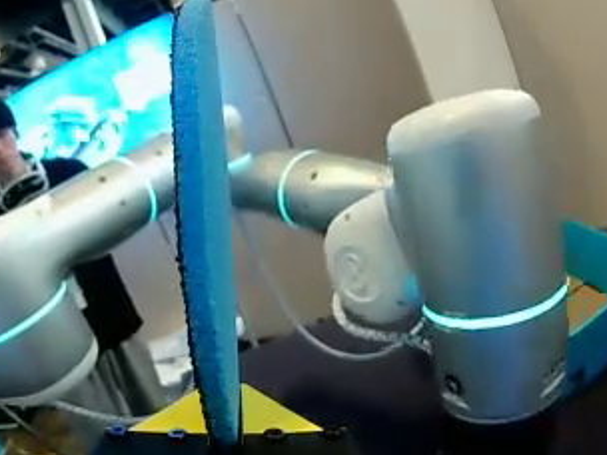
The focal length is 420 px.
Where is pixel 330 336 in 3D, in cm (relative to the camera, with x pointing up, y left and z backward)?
(-26.2, -7.0, -99.8)

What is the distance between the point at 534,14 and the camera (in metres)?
1.78

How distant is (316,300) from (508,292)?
2125mm

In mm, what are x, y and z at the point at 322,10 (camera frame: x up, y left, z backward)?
(958, -117, -1700)

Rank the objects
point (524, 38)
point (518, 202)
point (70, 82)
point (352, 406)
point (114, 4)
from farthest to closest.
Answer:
point (114, 4)
point (524, 38)
point (70, 82)
point (352, 406)
point (518, 202)

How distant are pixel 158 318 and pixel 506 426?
88.43 inches

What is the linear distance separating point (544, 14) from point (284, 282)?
204.4 centimetres

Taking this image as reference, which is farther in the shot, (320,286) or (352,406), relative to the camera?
(320,286)

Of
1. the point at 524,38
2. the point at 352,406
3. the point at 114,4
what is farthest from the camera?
the point at 114,4

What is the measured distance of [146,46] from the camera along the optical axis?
4.918 ft

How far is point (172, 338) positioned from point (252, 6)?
1794mm

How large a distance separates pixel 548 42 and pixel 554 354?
224.9 centimetres

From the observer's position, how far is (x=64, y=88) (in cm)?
151.6

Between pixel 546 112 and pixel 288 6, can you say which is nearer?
pixel 288 6

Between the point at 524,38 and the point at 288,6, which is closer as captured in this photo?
the point at 288,6

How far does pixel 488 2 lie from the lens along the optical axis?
1.86 m

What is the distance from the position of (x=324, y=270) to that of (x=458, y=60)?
1.26m

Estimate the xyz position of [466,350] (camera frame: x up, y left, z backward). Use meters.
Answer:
(-0.068, -0.095, -0.221)

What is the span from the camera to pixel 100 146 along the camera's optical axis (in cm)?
161.4

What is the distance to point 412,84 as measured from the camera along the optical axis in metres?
1.71

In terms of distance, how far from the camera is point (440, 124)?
0.668 ft

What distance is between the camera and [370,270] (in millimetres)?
298

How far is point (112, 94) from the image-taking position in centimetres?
154.9
